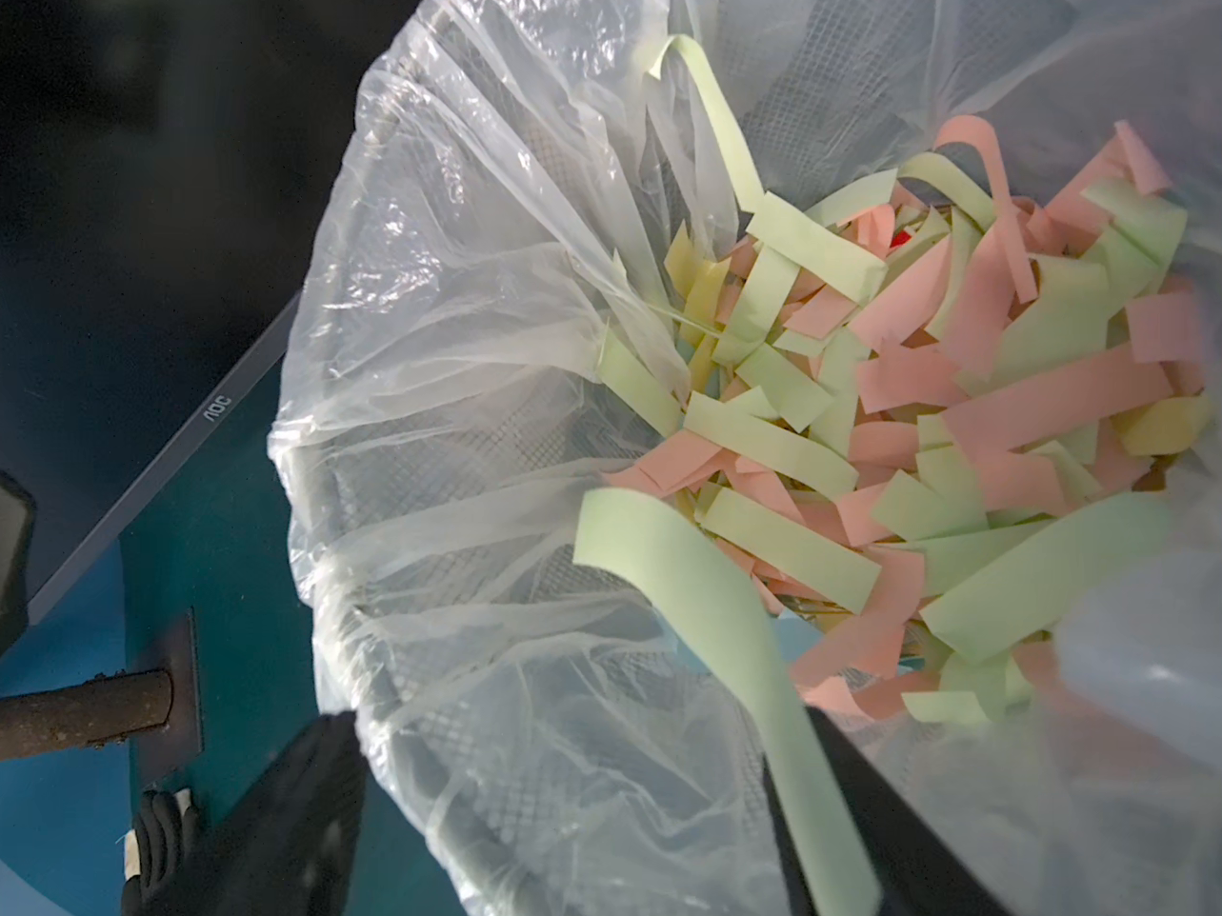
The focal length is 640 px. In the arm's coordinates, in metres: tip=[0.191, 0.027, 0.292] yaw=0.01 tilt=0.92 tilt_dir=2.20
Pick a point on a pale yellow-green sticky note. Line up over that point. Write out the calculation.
Pale yellow-green sticky note: at (751, 437)
Spot straight below the gripper: (845, 651)
Offset right in the image ≈ -0.034 m
Offset up in the image ≈ 0.078 m
Image right, in the arm's axes = (cos(yaw), sin(yaw)) = (cos(0.01), sin(0.01)) = (1.000, 0.010)
Image up, in the arm's axes = (-sin(yaw), cos(yaw)) = (-0.010, 1.000)
Move = offset right × image right + offset up × image up = -0.034 × (1.000, 0.010) + 0.078 × (-0.010, 1.000) = (-0.035, 0.078) m
Goal = tip + move = (0.191, 0.027) + (-0.035, 0.078) = (0.156, 0.105) m
Distance to move = √((-0.035)² + 0.078²) = 0.085 m
Already lined up (within 0.02 m)? 0.085 ≥ 0.02, so no
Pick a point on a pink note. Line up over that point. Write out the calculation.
Pink note: at (896, 314)
Spot straight below the gripper: (845, 651)
Offset right in the image ≈ 0.026 m
Offset up in the image ≈ 0.119 m
Image right, in the arm's axes = (cos(yaw), sin(yaw)) = (cos(0.01), sin(0.01)) = (1.000, 0.010)
Image up, in the arm's axes = (-sin(yaw), cos(yaw)) = (-0.010, 1.000)
Move = offset right × image right + offset up × image up = 0.026 × (1.000, 0.010) + 0.119 × (-0.010, 1.000) = (0.025, 0.119) m
Goal = tip + move = (0.191, 0.027) + (0.025, 0.119) = (0.216, 0.146) m
Distance to move = √(0.025² + 0.119²) = 0.122 m
Already lined up (within 0.02 m)? 0.122 ≥ 0.02, so no
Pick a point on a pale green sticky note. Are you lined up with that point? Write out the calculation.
Pale green sticky note: at (763, 532)
Spot straight below the gripper: (845, 651)
Offset right in the image ≈ -0.033 m
Offset up in the image ≈ 0.040 m
Image right, in the arm's axes = (cos(yaw), sin(yaw)) = (cos(0.01), sin(0.01)) = (1.000, 0.010)
Image up, in the arm's axes = (-sin(yaw), cos(yaw)) = (-0.010, 1.000)
Move = offset right × image right + offset up × image up = -0.033 × (1.000, 0.010) + 0.040 × (-0.010, 1.000) = (-0.033, 0.040) m
Goal = tip + move = (0.191, 0.027) + (-0.033, 0.040) = (0.158, 0.067) m
Distance to move = √((-0.033)² + 0.040²) = 0.052 m
Lined up (within 0.02 m)? 0.052 ≥ 0.02, so no
